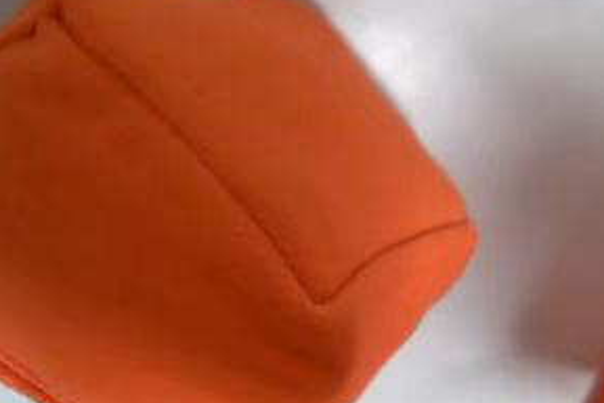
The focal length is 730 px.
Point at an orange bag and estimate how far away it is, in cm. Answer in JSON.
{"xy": [181, 229], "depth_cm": 8.6}
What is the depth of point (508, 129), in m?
0.147
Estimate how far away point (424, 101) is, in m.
0.142
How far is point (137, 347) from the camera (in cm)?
9.0
